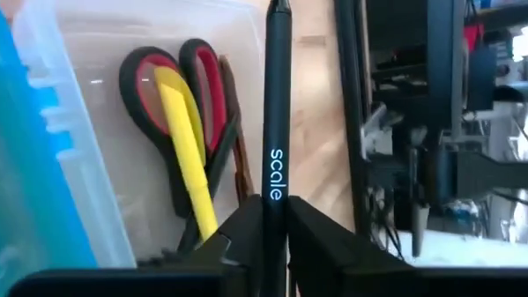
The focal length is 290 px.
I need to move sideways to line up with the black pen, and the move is 0.1 cm left.
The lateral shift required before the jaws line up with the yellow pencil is 4.4 cm left.
